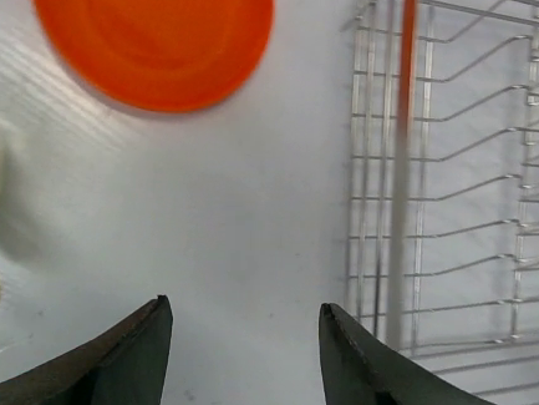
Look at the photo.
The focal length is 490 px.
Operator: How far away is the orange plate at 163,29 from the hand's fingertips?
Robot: 239 millimeters.
